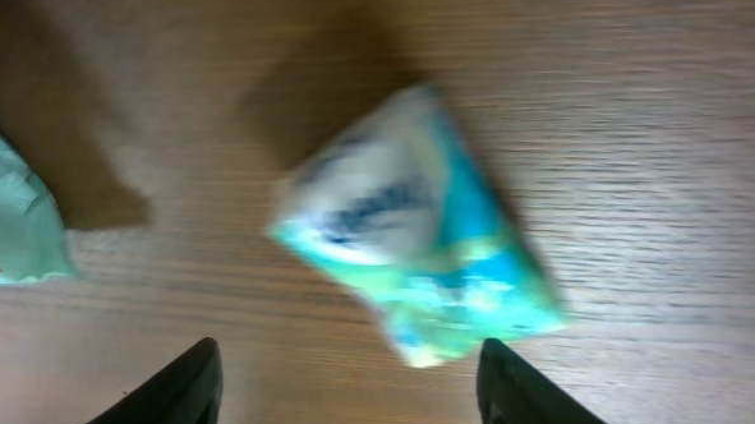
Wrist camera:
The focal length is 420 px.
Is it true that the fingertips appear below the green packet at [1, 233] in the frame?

yes

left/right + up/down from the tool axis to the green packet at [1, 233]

11.8 cm to the left, then 0.5 cm up

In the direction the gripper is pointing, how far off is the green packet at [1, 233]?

approximately 5.3 cm

